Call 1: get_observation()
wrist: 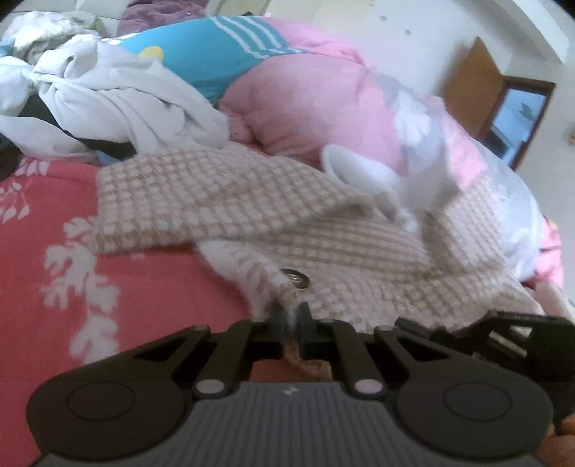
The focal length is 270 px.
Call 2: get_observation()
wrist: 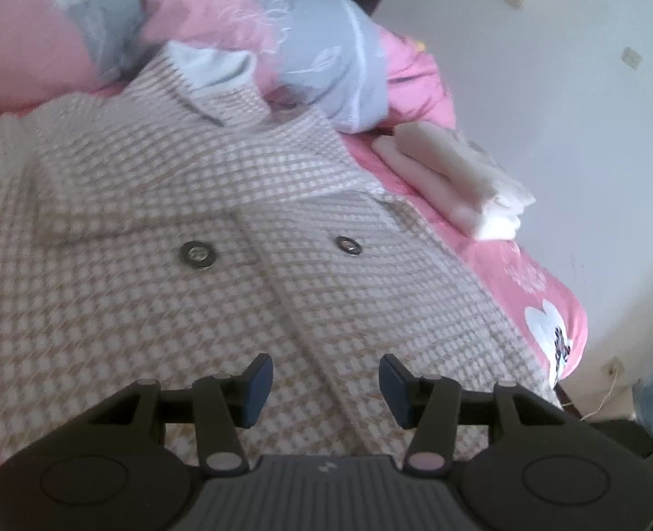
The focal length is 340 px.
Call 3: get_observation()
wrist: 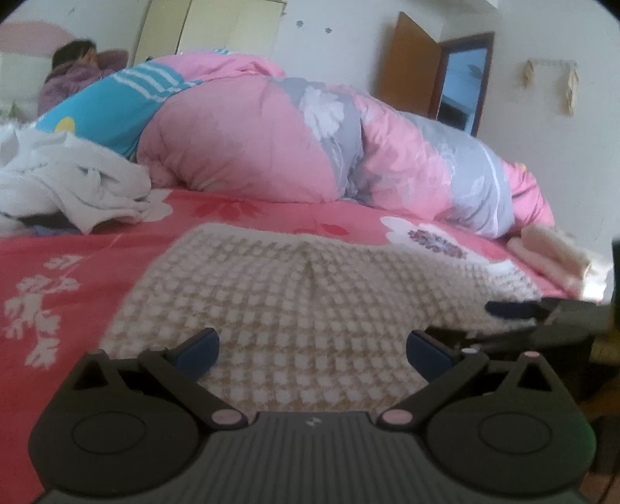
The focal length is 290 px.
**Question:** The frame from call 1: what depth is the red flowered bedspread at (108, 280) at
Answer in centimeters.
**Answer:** 14.1 cm.

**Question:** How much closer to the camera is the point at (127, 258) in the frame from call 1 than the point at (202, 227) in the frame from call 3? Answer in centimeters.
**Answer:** 10.8 cm.

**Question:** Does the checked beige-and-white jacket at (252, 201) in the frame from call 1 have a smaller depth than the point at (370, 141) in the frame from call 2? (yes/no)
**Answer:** Yes.

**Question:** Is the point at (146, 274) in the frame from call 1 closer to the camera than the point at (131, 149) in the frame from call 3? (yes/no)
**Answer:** Yes.

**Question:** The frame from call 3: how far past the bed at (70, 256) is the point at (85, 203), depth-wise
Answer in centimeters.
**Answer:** 3.4 cm.

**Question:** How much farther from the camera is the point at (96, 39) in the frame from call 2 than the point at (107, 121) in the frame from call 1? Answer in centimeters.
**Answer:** 10.2 cm.

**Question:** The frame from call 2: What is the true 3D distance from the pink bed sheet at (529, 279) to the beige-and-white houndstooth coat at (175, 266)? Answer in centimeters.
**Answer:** 58.2 cm.

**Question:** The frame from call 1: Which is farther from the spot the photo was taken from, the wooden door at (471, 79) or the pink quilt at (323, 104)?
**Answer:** The wooden door.

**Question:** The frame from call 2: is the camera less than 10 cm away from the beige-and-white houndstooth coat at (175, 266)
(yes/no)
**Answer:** No.

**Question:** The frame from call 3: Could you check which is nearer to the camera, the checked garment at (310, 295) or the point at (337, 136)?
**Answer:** The checked garment at (310, 295).

